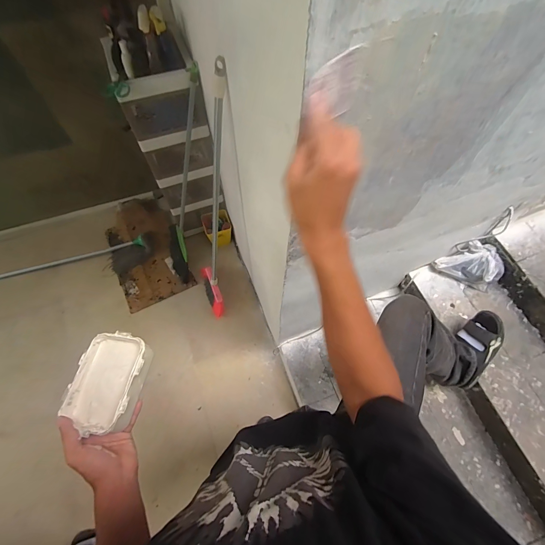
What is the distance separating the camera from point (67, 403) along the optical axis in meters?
0.438

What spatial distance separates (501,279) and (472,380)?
440 millimetres

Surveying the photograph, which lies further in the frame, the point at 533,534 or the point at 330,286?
the point at 533,534

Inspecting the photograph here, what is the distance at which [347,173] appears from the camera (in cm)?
28.6

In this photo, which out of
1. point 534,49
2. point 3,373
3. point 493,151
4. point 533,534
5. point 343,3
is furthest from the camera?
point 3,373

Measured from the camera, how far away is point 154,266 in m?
1.763

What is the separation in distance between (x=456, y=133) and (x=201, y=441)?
147.8 cm

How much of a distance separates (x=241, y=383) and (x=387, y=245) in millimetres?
1016

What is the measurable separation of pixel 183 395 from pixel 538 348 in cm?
146.0

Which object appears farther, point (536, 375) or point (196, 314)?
point (196, 314)

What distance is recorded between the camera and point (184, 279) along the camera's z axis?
5.586 feet

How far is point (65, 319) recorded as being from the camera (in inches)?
65.27

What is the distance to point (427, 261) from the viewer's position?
1.122 metres

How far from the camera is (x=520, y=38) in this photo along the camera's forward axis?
1.294 ft

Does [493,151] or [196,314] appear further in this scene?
[196,314]

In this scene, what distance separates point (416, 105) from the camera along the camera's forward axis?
16.70 inches

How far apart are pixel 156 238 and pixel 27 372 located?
980 mm

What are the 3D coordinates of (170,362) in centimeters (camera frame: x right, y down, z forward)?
(-52.4, 46.4, 150.1)

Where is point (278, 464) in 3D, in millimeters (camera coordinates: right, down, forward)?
(7, 225, 343)

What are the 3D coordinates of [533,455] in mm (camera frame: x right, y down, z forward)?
(808, 568, 906)

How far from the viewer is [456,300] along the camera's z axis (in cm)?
111.9

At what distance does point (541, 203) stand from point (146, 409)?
1.809 meters

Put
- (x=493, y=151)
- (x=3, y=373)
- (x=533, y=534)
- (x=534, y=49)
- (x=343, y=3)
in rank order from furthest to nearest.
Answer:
(x=3, y=373)
(x=533, y=534)
(x=493, y=151)
(x=534, y=49)
(x=343, y=3)
